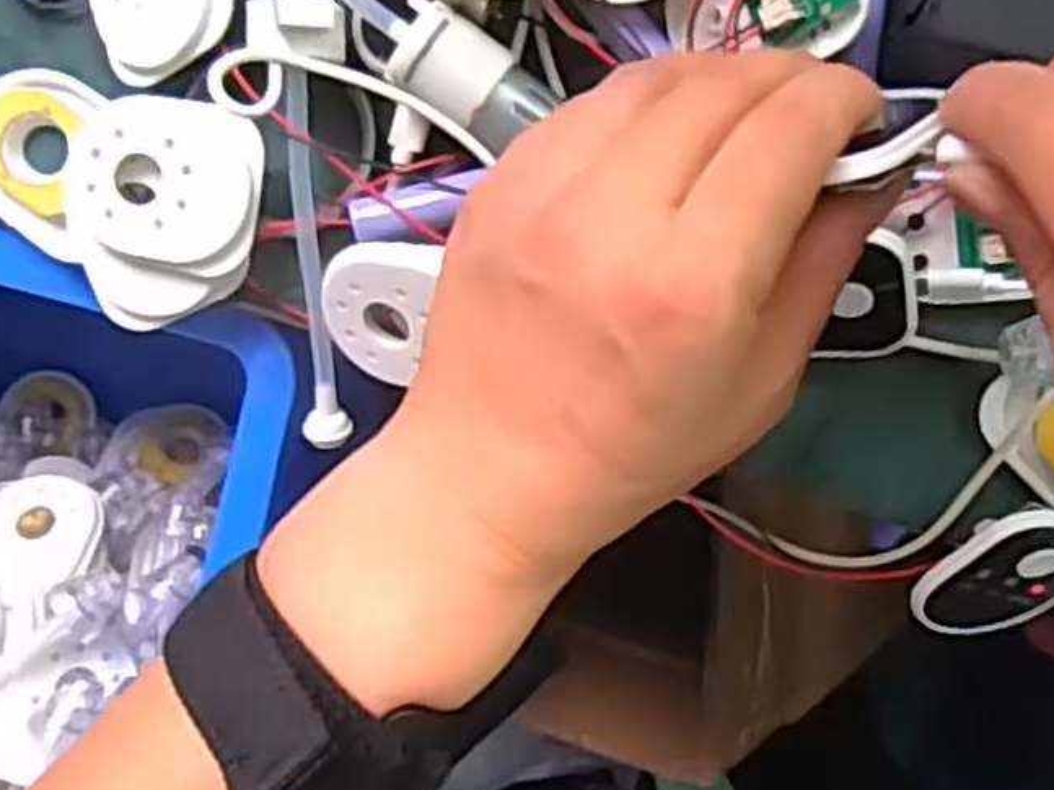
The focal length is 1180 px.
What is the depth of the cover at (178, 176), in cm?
34.8
